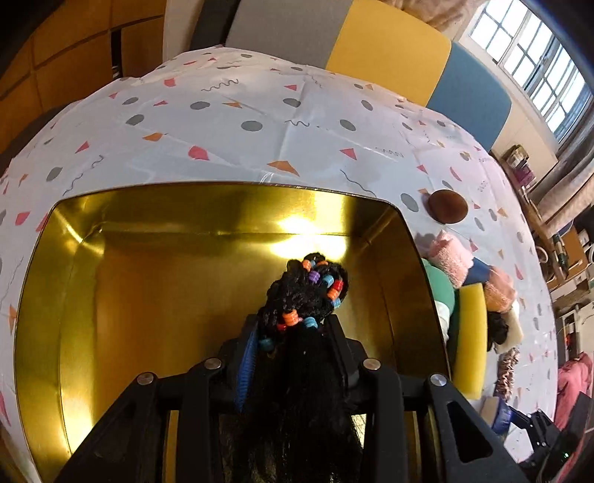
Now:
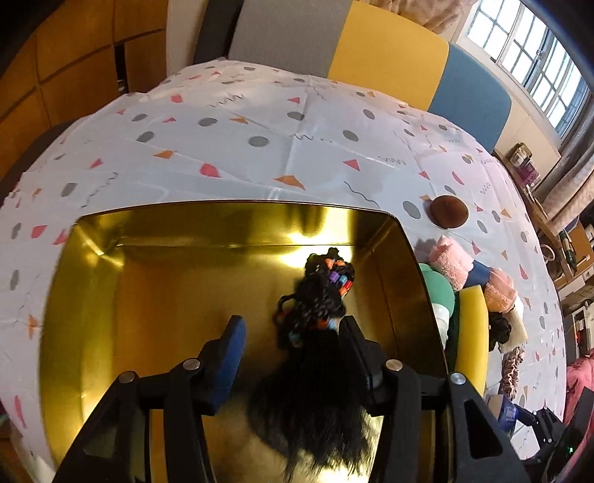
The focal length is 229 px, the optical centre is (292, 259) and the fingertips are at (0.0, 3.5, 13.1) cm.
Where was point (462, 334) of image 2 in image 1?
[462, 333]
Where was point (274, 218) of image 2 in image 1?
[266, 203]
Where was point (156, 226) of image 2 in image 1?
[139, 209]
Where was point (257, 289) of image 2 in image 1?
[246, 280]
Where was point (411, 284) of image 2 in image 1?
[412, 279]
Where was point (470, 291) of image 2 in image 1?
[470, 289]
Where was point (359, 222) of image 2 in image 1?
[357, 211]
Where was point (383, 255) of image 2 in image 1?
[381, 247]
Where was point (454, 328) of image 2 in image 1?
[454, 327]
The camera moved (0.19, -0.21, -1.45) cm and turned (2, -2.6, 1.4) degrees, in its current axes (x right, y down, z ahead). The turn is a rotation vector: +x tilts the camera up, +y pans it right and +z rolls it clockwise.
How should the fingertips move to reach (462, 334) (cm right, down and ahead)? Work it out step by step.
In image 1: (462, 333)
Lens distortion: noticeable, but triangulation still works here
Corrected for the turn = (462, 333) rotated by (-2, 2.6, -1.4) degrees = (483, 340)
Parallax in x = 483 - 462 = 21 px
Pixels from centre = 483 - 292 = 191 px
Depth = (focal length * move right - pixels from centre * move ahead) / parallax = (229 * 0.19 - 191 * (-1.45)) / 21 = (43.51 - (-276.95)) / 21 = 320.46 / 21 = 15.3 cm
Right of the camera ~ 15.1 cm
Down from the camera ~ 6.6 cm
From the fingertips = (right, down, depth) - fingertips = (15.1, 6.6, 15.3) - (0.0, 3.5, 13.1) = (15.1, 3.1, 2.2) cm
Between the fingers? no
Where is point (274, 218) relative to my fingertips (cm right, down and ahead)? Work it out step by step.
In image 1: (266, 203)
Lens distortion: small
Corrected for the turn = (266, 203) rotated by (-2, 2.6, -1.4) degrees = (275, 212)
Parallax in y = 212 - 218 = -6 px, too small to triangulate
Estimated depth ~ 17.1 cm
Right of the camera = (x - centre x) * depth / focal length = (274 - 292) * 17.1 / 229 = -1.3 cm
Down from the camera = (y - centre y) * depth / focal length = (218 - 259) * 17.1 / 229 = -3.1 cm
From the fingertips = (right, down, depth) - fingertips = (-1.3, -3.1, 17.1) - (0.0, 3.5, 13.1) = (-1.3, -6.6, 4.0) cm
Between the fingers? no
